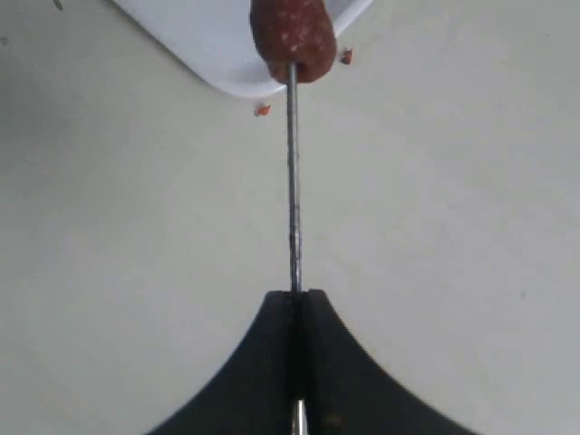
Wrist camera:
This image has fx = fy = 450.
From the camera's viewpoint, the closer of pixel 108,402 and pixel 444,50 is pixel 108,402.
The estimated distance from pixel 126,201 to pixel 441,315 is 156 mm.
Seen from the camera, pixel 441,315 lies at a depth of 206 mm.
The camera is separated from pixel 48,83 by 223 mm.
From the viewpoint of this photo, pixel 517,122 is 223 mm away.
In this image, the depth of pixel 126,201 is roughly 212 mm.
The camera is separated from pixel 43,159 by 215 mm.
